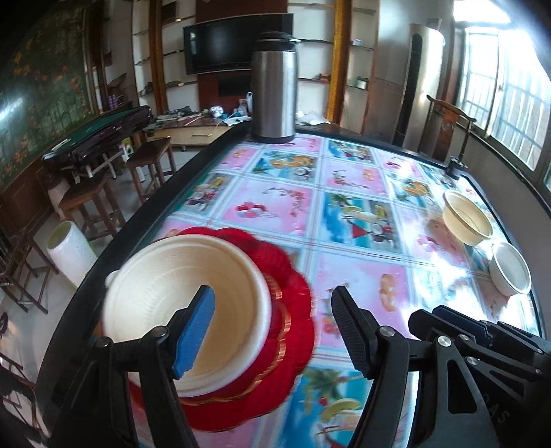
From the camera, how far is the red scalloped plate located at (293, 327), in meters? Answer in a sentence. The camera sees the red scalloped plate located at (293, 327) at a depth of 0.170 m.
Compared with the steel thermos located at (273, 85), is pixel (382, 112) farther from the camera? yep
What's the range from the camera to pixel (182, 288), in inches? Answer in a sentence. Measured from the camera, pixel (182, 288) is 7.8 in away.
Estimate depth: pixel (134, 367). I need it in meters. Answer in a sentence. Pixel (134, 367) is at a depth of 0.056 m.
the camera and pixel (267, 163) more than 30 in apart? nope
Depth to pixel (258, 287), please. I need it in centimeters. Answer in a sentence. Pixel (258, 287) has a depth from the camera of 16.0 cm.
